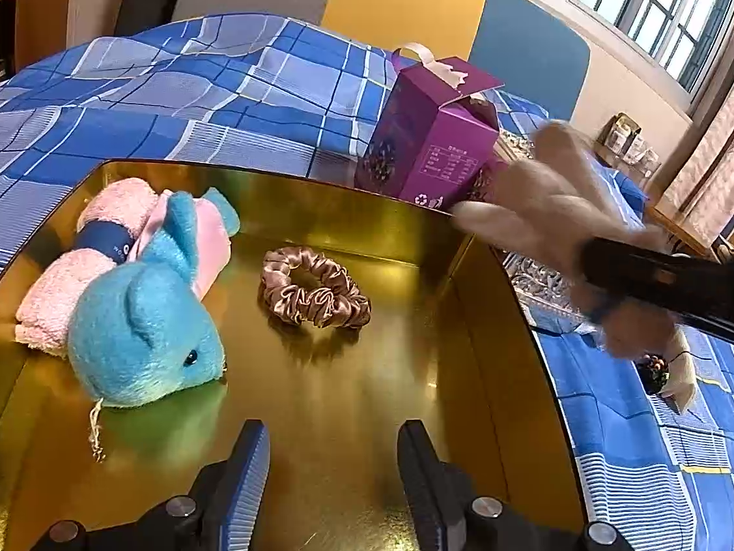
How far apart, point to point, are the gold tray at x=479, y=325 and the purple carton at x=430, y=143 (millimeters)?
The Euclidean distance from the gold tray to the purple carton measures 134 millimetres.
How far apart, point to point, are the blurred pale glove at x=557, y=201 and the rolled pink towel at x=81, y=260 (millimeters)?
The Euclidean distance from the blurred pale glove to the rolled pink towel measures 228 millimetres.
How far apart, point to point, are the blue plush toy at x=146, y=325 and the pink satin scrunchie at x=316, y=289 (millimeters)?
The Euclidean distance from the blue plush toy to the pink satin scrunchie measures 123 millimetres.
